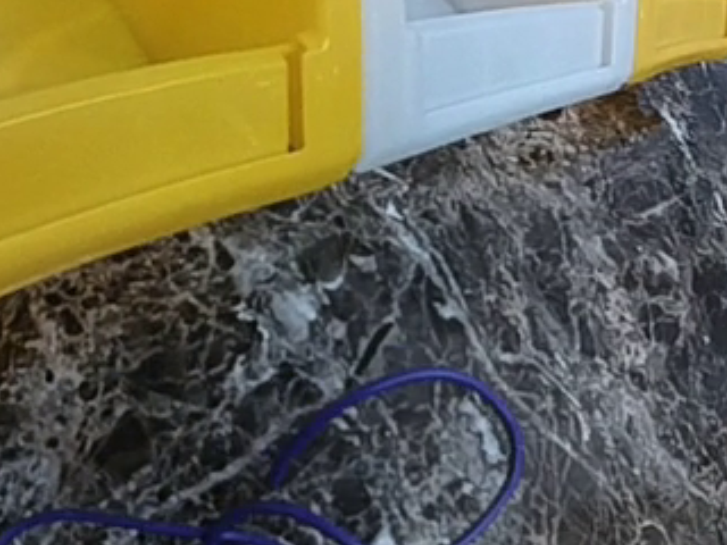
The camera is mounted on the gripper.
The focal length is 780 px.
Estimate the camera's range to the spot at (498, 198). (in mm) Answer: 215
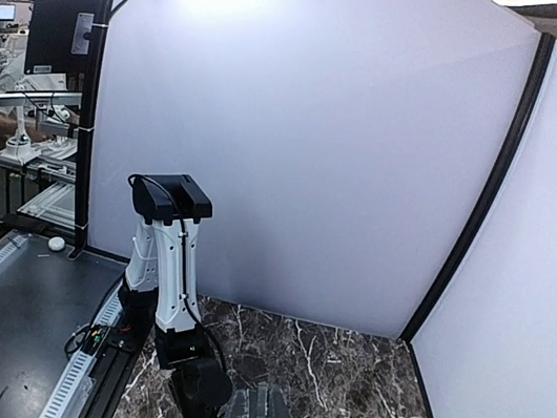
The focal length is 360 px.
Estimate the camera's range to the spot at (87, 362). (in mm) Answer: 616
